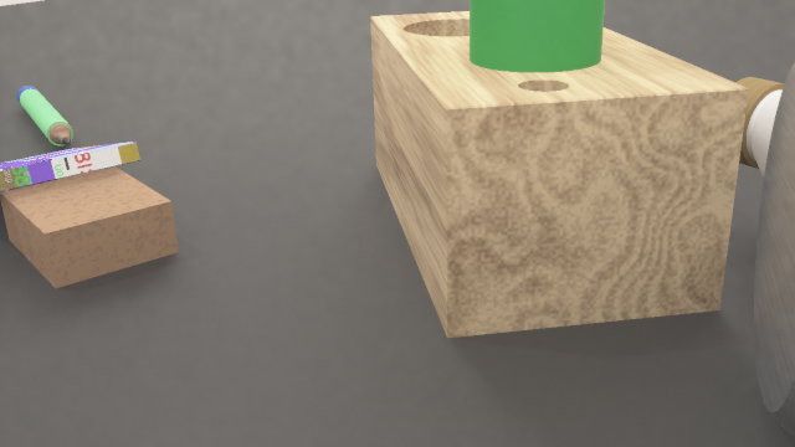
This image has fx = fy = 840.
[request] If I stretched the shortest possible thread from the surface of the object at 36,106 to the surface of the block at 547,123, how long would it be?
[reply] 147mm.
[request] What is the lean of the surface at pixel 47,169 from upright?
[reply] 15 deg.
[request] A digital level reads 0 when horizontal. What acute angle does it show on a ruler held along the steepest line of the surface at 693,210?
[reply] 90 deg.
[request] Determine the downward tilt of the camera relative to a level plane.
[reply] 22 deg.
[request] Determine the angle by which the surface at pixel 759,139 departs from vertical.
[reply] 2 deg.
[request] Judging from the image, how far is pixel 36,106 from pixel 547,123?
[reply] 327mm.
